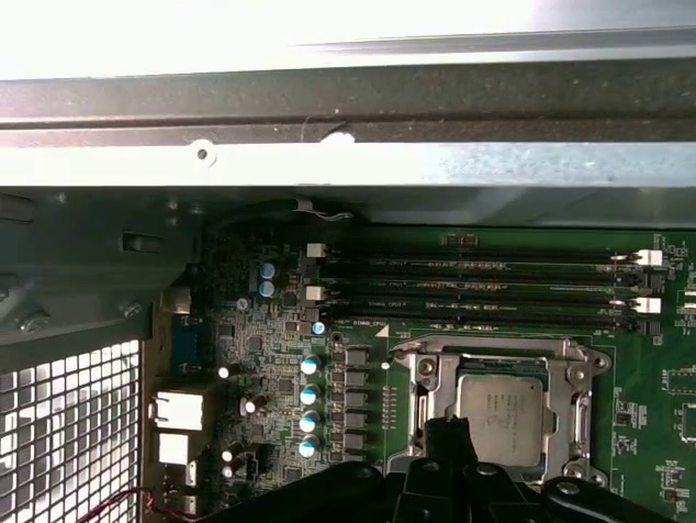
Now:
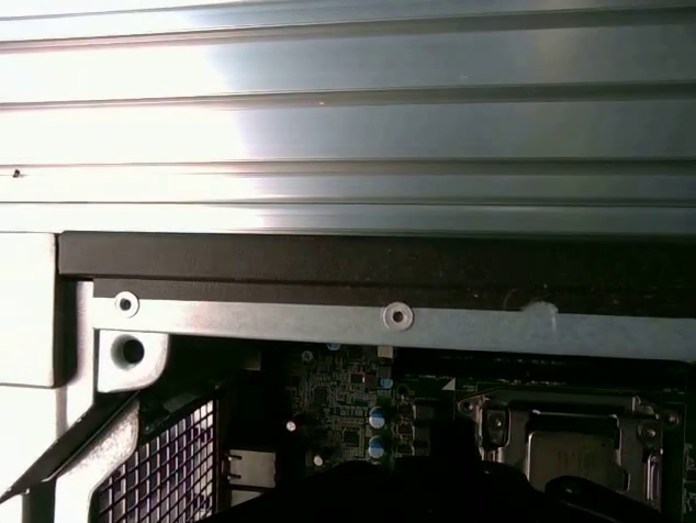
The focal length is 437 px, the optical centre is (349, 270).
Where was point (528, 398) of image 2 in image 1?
[460, 343]
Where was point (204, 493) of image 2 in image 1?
[126, 432]
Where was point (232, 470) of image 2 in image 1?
[159, 413]
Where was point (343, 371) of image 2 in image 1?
[278, 319]
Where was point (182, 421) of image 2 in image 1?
[95, 353]
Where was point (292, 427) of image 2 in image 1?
[225, 374]
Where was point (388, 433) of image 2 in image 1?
[322, 381]
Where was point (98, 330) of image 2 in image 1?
out of view
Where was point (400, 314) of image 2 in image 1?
[203, 152]
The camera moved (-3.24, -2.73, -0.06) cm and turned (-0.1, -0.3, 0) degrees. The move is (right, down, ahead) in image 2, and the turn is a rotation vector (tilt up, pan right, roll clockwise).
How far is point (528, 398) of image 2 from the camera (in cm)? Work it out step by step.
Match in image 1: (460, 343)
Lens distortion: small
With the camera's turn undone = (460, 343) rotated by (0.1, 0.3, 0) degrees = (462, 342)
Shift in x = 462 - 528 = -66 px
Pixels from centre = 462 - 349 = 113 px
Depth = (focal length * move right - pixels from centre * move ahead) / shift = (437 * (-3.24) - 113 * (-0.06)) / (-66) = (-1415.88 - (-6.78)) / (-66) = -1409.1 / (-66) = 21.3 cm
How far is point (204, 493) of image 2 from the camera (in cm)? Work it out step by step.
Match in image 1: (126, 432)
Lens distortion: small
With the camera's turn undone = (126, 432) rotated by (0.1, 0.3, 0) degrees = (129, 431)
Shift in x = 129 - 204 = -75 px
Pixels from centre = 129 - 349 = -220 px
Depth = (focal length * move right - pixels from centre * move ahead) / shift = (437 * (-3.24) - (-220) * (-0.06)) / (-75) = (-1415.88 - 13.2) / (-75) = -1429.08 / (-75) = 19.1 cm
